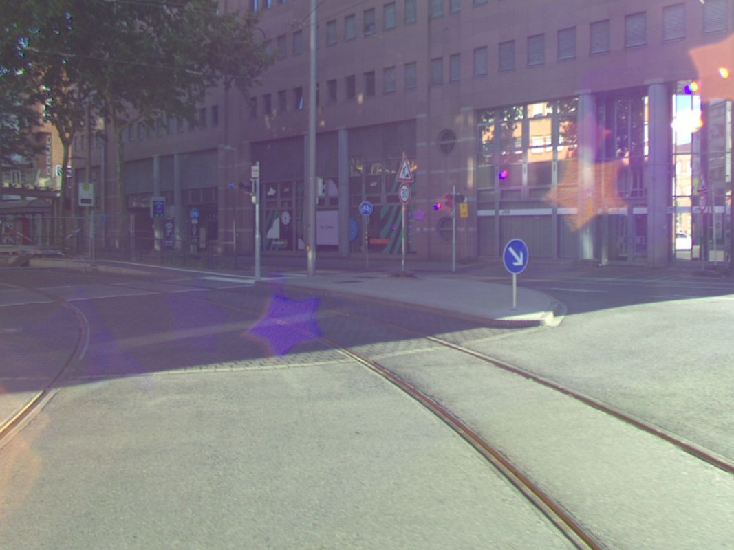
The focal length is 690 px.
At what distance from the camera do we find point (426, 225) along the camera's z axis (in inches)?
1293

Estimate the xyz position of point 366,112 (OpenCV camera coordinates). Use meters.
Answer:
(-0.03, -8.20, 35.14)

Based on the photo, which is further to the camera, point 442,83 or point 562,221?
point 442,83

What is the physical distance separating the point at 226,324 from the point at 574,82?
2166 cm

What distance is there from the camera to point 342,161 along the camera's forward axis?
120 ft

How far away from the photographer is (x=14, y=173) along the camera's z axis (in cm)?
7237

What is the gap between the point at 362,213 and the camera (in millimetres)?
36136

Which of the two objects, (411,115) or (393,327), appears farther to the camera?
(411,115)

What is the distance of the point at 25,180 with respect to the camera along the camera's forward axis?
5962 centimetres

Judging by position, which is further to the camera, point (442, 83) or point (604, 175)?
point (442, 83)

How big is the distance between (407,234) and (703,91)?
14.5 meters

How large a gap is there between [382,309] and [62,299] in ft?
21.5

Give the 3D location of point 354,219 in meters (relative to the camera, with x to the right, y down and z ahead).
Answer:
(-0.66, -2.89, 36.66)

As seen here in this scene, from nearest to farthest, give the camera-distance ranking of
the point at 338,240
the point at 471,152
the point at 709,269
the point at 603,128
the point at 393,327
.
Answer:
the point at 393,327
the point at 709,269
the point at 603,128
the point at 471,152
the point at 338,240

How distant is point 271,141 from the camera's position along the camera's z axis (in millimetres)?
40820

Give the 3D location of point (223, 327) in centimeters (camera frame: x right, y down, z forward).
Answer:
(-205, 72, 983)

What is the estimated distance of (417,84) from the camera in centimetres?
3275

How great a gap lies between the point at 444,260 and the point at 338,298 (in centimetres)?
1634

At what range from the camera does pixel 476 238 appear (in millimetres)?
31198

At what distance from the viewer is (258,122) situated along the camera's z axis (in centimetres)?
4122

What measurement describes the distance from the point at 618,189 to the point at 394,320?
64.9 ft

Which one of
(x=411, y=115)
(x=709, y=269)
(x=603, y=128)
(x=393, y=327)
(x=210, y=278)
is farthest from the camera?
(x=411, y=115)

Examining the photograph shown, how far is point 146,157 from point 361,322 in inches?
1758
